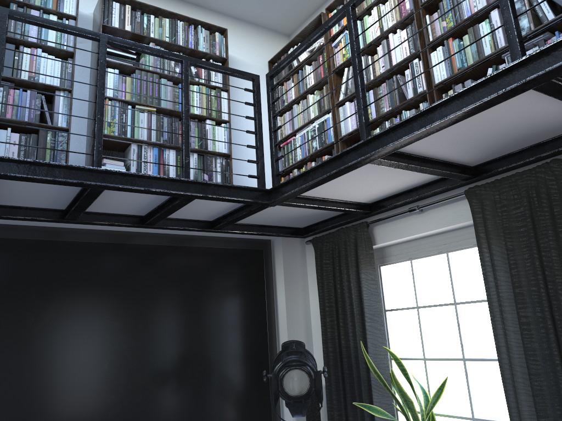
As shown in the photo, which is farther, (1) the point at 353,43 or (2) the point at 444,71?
(2) the point at 444,71

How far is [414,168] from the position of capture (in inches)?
104

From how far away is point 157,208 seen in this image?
131 inches

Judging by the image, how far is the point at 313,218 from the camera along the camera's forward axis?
13.1 ft

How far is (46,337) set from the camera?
3164 millimetres

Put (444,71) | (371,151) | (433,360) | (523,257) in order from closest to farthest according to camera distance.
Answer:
(371,151), (523,257), (444,71), (433,360)

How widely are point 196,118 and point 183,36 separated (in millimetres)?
701

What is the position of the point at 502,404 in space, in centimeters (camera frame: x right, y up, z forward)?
(128, -124, 282)

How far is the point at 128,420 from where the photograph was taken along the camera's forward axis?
3293 millimetres

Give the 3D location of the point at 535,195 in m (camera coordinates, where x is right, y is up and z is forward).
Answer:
(1.32, -0.02, 2.53)

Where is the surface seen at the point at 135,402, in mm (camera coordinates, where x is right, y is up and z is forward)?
(-1003, -1455, 3347)

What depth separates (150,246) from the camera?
3700mm

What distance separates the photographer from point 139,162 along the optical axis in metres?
3.44

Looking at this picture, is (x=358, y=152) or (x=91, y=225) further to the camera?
(x=91, y=225)

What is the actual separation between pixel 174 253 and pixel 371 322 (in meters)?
1.57

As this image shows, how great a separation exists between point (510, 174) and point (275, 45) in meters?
2.81

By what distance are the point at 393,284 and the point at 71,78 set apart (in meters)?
2.72

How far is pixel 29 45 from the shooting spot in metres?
3.24

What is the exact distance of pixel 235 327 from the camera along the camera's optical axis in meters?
3.90

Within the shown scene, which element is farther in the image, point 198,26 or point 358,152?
point 198,26

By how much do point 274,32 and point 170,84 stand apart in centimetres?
158

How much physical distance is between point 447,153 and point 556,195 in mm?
567

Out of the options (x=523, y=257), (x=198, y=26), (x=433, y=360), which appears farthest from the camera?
(x=198, y=26)
